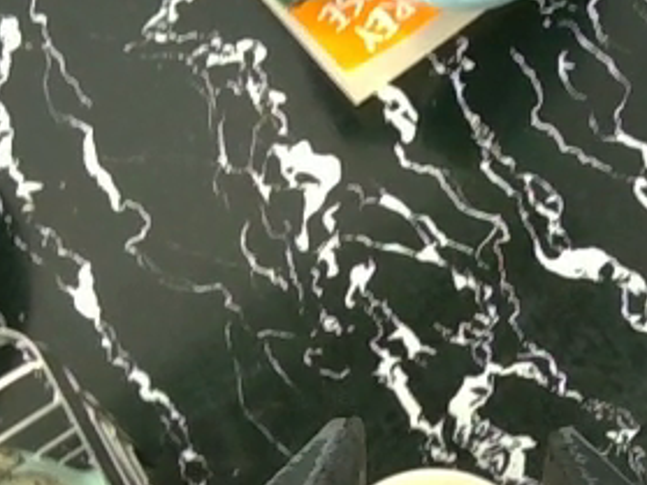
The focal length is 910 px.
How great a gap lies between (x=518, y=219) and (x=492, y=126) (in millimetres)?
51

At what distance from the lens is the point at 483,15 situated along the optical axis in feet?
1.540

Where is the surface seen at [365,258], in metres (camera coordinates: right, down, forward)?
(0.021, 0.008, 0.438)

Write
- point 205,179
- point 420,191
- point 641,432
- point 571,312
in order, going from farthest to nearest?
point 205,179
point 420,191
point 571,312
point 641,432

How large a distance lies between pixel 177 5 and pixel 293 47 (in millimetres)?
72

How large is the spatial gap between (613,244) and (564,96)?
81 millimetres

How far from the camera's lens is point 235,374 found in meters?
0.433

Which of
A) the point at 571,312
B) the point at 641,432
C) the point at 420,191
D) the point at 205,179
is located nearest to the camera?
the point at 641,432

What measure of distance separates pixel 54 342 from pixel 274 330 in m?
0.111

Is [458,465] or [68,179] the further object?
[68,179]

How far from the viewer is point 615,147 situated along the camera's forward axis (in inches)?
16.80

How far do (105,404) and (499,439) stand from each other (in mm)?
188

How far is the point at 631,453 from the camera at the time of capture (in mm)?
375

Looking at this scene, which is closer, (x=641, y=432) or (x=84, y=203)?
(x=641, y=432)

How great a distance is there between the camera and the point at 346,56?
0.448 metres

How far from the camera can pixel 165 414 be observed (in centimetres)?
43.5

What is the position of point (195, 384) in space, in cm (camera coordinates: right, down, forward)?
(-5.9, 6.7, 43.7)

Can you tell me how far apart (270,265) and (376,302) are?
0.057 meters

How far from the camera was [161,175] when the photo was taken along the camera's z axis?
18.93 inches

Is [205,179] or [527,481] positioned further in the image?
[205,179]

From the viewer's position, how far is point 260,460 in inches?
16.36

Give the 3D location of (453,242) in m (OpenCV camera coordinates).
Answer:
(0.062, 0.000, 0.430)

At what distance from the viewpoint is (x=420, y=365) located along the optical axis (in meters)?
0.412
